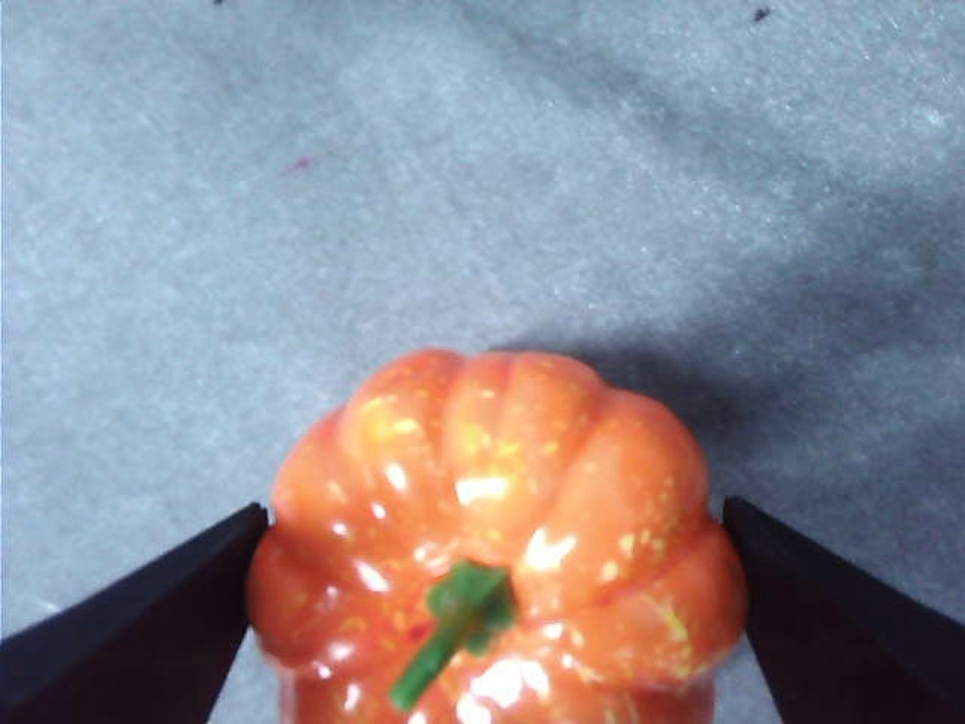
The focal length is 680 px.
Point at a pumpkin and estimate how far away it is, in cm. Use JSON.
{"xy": [490, 545], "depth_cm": 9.5}
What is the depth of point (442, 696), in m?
0.093
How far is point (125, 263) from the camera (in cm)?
15.9
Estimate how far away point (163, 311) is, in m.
0.158
